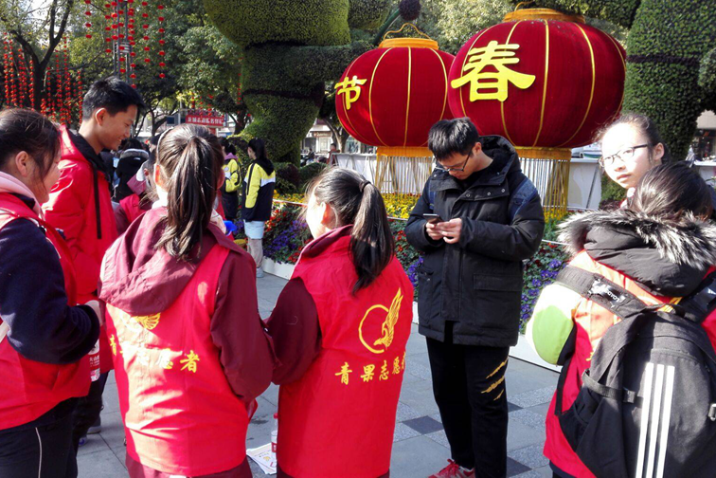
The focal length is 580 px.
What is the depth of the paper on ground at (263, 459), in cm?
289.6
